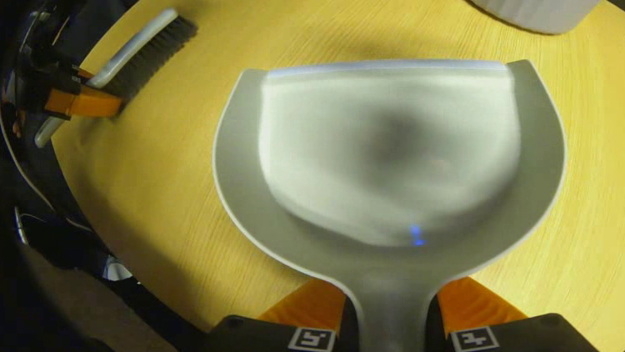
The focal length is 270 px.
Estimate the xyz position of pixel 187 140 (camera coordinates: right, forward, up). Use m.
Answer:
(-0.131, 0.251, 0.035)

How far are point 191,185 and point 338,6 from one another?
26.8cm

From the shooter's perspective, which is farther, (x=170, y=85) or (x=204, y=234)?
(x=170, y=85)

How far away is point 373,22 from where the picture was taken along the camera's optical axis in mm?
233

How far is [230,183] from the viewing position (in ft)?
0.474

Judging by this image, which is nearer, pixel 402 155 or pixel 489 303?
pixel 489 303

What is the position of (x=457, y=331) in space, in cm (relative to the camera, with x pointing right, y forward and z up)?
(4.3, 6.7, -6.3)

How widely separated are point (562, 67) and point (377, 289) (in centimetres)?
30.0

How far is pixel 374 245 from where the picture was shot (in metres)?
0.148

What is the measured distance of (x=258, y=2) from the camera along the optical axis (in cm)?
28.7

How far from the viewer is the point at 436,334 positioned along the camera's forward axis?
0.074 meters

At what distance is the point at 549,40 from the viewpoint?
0.174 meters

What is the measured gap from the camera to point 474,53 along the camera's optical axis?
0.196m

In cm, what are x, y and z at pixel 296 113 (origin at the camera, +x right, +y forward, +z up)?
(-1.2, 17.6, 4.7)

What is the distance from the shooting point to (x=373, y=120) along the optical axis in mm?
161

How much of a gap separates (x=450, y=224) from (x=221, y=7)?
41.6 centimetres

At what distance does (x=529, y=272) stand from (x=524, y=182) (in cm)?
10.1

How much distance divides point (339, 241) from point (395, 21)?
0.248m

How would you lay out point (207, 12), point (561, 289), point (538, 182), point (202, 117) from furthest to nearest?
point (207, 12)
point (202, 117)
point (561, 289)
point (538, 182)

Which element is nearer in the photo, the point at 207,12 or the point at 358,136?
the point at 358,136

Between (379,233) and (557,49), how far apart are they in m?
0.301

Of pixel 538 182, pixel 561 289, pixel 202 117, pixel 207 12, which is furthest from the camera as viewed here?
pixel 207 12

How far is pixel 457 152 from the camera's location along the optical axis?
143mm
